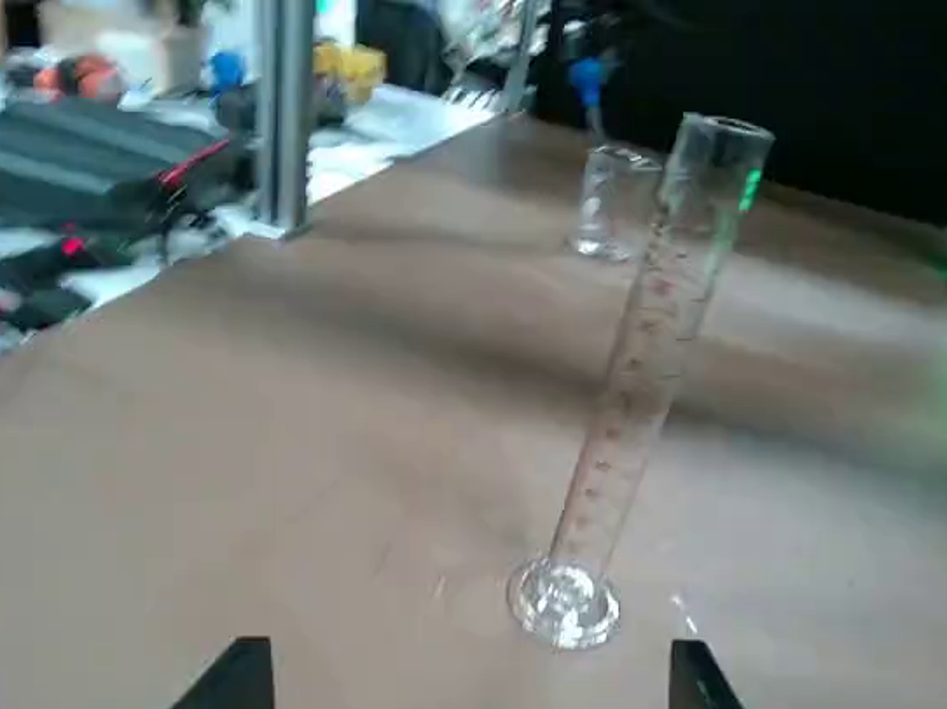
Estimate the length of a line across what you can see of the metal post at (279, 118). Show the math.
Physical size ≈ 4.9 cm
Edge pixels: (257, 118), (310, 118)
Apparent size = 310 − 257 = 53 px
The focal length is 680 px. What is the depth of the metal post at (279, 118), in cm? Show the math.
Distance = focal length × physical size ÷ apparent size = 680 × 4.9 ÷ 53 = 62.9 cm
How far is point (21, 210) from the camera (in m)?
0.592
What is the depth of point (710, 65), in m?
1.595
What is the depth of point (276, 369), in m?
0.491
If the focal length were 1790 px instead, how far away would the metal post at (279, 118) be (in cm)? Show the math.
Distance = focal length × physical size ÷ apparent size = 1790 × 4.9 ÷ 53 = 165.5 cm
